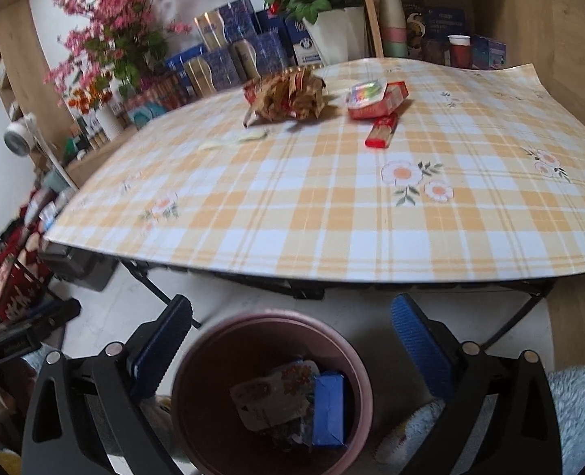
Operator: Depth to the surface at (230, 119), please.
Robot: 41.5 centimeters or so.
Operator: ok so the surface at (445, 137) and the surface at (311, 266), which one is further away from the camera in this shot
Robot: My answer is the surface at (445, 137).
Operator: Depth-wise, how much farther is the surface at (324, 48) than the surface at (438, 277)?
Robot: By about 37.4 centimeters.
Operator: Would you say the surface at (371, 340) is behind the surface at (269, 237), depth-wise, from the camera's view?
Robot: Yes
